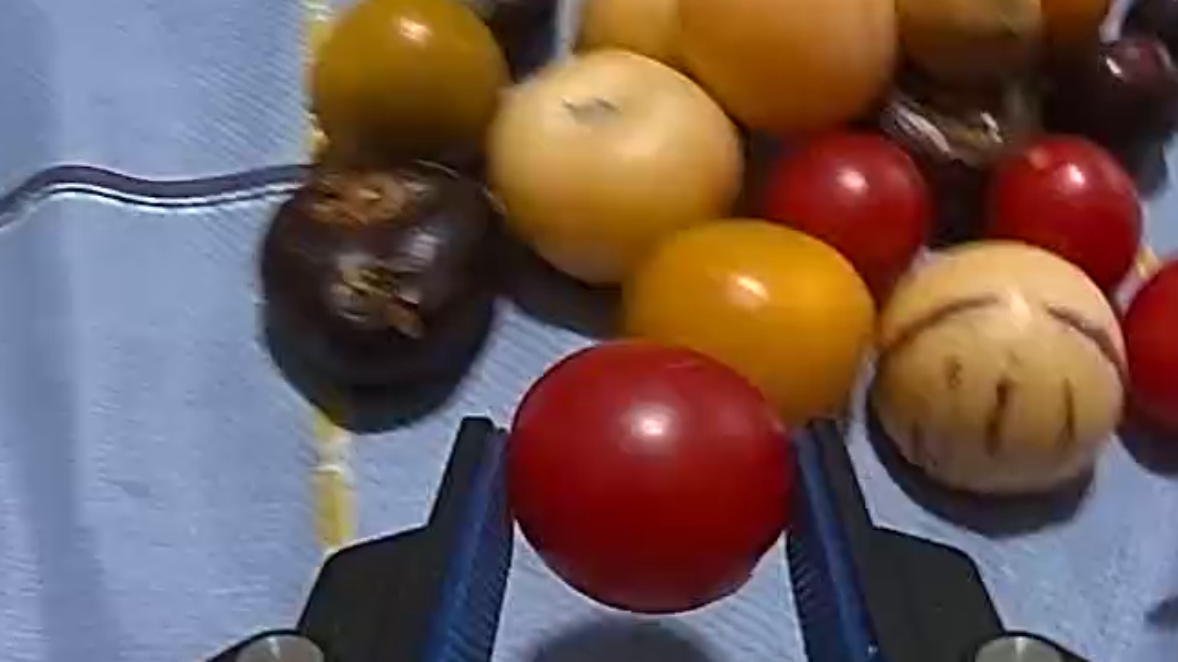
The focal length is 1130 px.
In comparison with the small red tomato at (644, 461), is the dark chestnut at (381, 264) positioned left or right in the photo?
left
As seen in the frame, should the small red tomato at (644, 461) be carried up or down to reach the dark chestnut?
up
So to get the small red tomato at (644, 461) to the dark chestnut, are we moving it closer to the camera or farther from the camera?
farther
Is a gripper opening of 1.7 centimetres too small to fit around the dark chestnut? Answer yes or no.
yes
